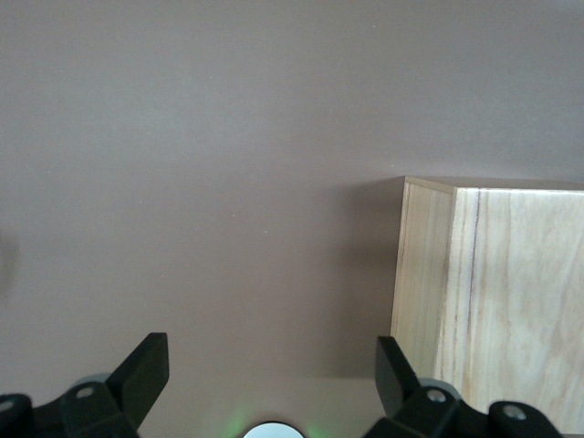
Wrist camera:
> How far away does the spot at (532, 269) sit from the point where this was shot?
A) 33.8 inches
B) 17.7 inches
B
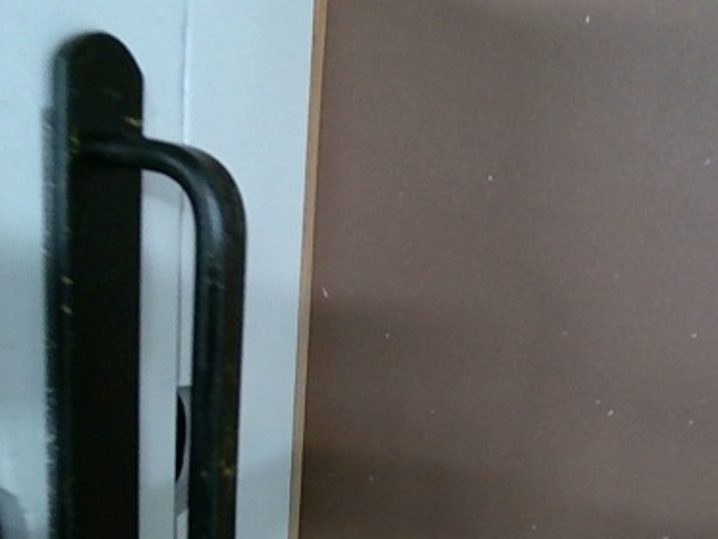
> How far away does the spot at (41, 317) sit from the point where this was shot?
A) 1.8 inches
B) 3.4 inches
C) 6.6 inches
C
